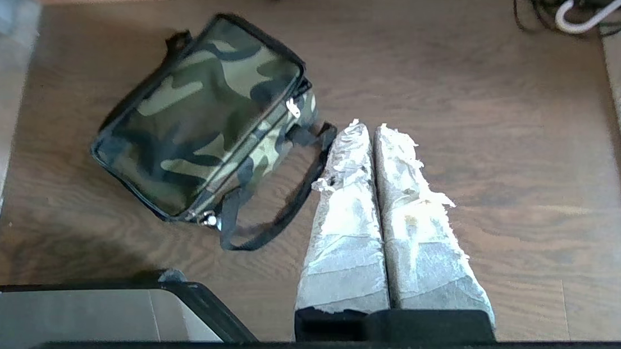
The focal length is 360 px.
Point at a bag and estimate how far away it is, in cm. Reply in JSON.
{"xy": [203, 119], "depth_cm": 52.2}
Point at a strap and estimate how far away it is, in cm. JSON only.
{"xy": [294, 206], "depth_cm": 64.8}
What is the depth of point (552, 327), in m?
0.585
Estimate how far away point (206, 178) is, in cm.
49.8
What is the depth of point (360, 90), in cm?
69.5
